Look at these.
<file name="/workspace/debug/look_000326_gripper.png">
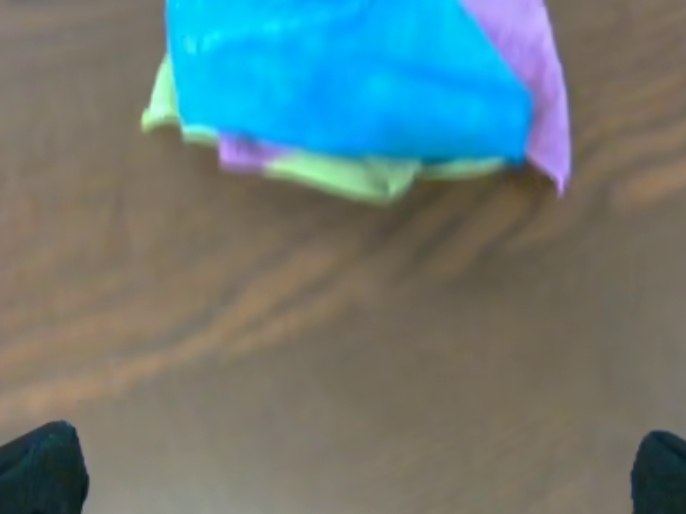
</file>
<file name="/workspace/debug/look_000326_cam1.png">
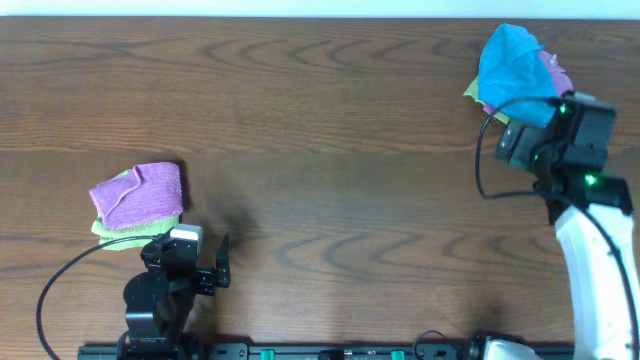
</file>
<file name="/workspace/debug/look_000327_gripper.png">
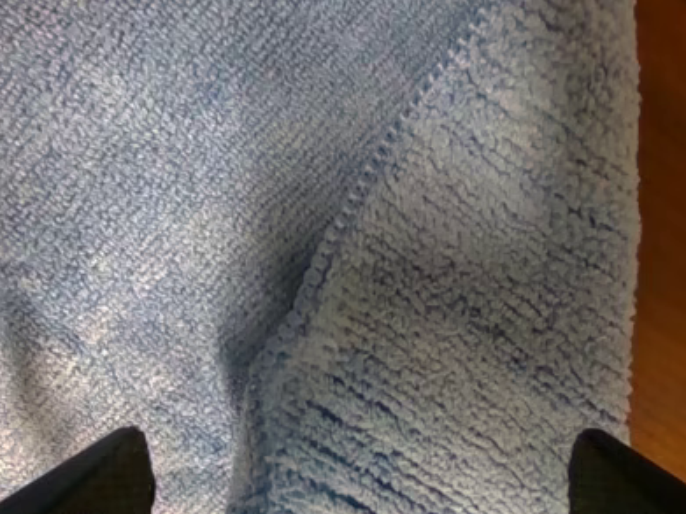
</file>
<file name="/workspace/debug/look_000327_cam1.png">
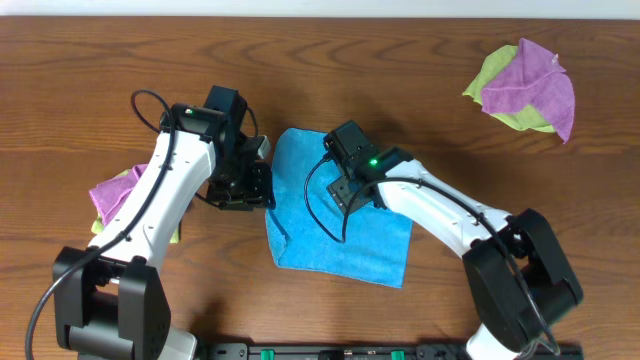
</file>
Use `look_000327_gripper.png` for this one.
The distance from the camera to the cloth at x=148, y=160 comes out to 118 mm.
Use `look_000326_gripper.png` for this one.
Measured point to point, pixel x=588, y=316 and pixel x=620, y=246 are 43 mm apart.
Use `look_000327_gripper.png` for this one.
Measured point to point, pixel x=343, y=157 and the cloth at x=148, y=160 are 40 mm apart.
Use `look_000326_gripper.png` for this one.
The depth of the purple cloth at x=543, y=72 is 294 mm.
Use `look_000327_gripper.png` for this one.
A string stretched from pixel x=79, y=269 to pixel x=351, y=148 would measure 63 mm.
